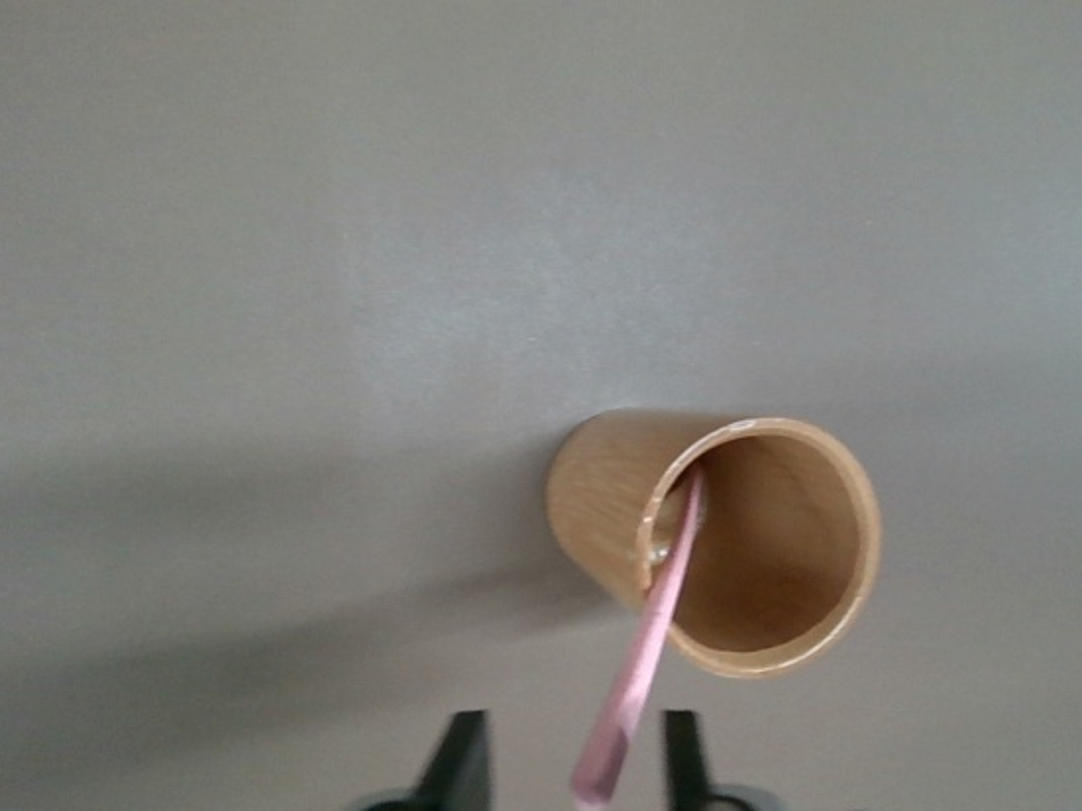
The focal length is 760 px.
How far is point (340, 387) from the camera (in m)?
0.29
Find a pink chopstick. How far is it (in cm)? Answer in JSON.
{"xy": [595, 774], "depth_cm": 15.6}
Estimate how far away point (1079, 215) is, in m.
0.39
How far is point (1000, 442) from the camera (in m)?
0.39
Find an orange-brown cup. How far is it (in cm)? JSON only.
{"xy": [784, 560], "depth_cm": 27.8}
